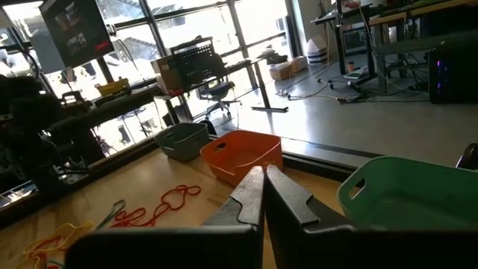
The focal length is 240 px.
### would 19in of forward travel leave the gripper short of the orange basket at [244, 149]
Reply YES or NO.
NO.

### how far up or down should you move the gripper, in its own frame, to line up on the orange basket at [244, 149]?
6.1in down.

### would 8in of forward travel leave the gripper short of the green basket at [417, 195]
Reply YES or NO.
NO.

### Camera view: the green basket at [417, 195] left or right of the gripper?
right

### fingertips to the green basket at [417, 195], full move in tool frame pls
7.3in right / 4.1in down / 5.3in forward.

